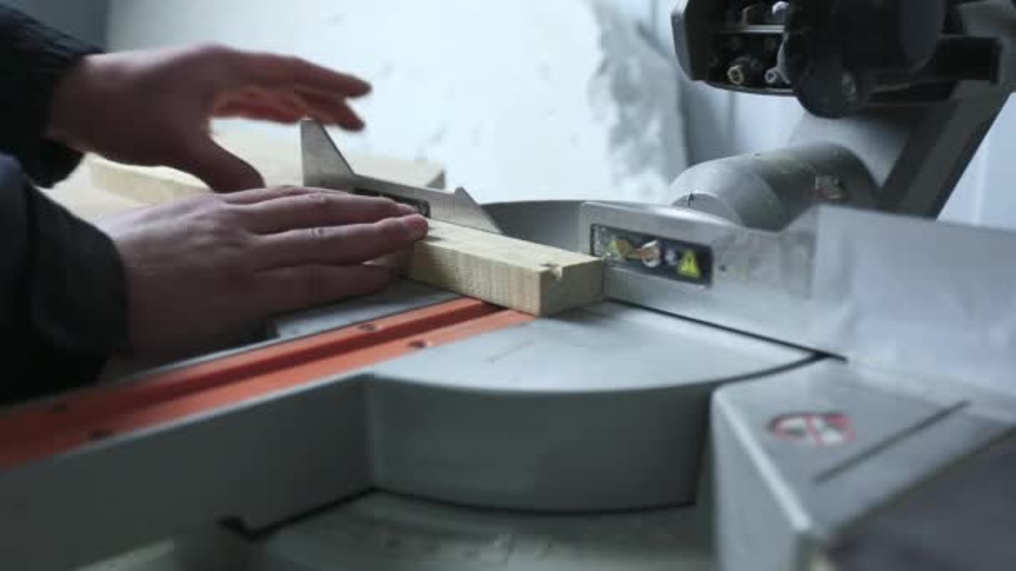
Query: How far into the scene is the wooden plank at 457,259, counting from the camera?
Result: 99.8cm
